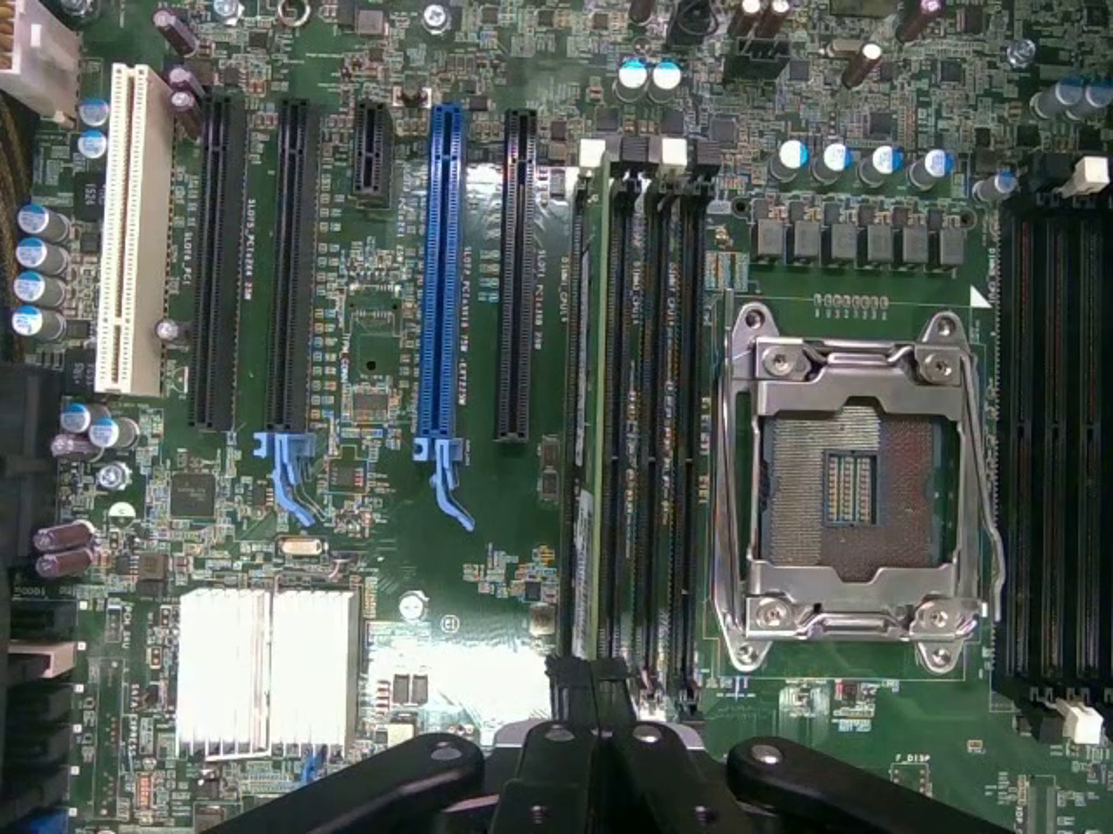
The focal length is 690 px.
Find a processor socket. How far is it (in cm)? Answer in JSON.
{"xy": [866, 476], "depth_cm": 19.0}
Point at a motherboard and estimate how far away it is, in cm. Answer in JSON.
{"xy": [461, 343], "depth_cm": 19.0}
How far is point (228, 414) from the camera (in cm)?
18.6
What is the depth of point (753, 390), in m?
0.188
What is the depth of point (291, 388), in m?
0.185
